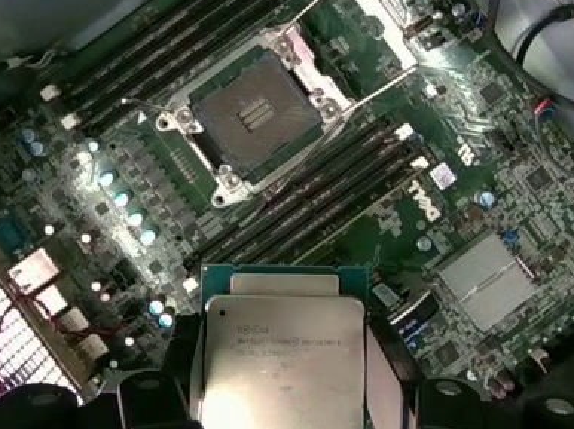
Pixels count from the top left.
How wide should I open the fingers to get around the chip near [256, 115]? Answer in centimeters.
6.1 cm.
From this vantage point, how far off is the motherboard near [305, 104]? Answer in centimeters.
34.3 cm.
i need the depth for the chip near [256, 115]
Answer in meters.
0.344 m.
